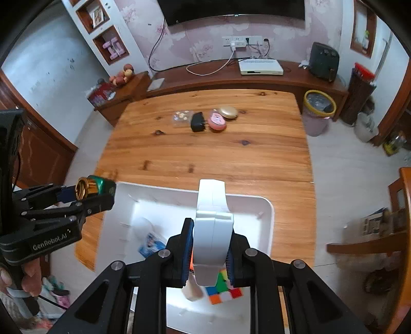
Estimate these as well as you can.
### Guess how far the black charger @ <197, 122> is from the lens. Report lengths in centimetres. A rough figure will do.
Around 39 centimetres.

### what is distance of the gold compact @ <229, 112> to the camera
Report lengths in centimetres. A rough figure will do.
Somewhere near 39 centimetres.

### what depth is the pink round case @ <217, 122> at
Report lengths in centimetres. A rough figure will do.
Roughly 38 centimetres from the viewpoint.

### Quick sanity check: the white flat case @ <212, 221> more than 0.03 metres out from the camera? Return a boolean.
True

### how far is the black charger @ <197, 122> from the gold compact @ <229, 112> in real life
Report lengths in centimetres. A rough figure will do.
approx 9 centimetres

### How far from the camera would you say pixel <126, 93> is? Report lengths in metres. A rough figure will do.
Pixel <126, 93> sits about 1.00 metres away.

